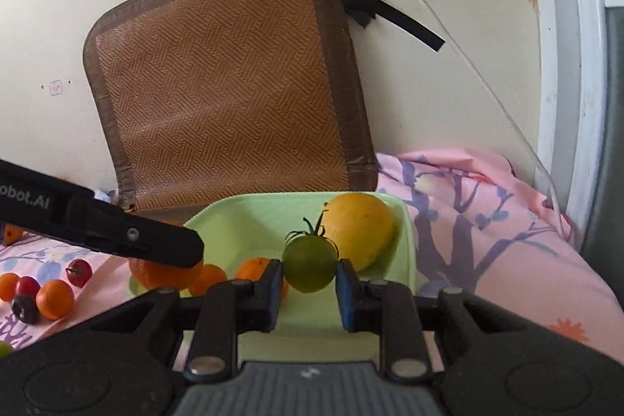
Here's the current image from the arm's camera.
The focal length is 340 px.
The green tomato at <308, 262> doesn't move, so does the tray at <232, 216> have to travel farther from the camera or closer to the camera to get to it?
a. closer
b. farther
a.
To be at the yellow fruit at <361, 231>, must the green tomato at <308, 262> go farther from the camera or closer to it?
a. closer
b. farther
b.
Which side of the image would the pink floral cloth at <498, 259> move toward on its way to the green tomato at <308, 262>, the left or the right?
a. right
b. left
b.
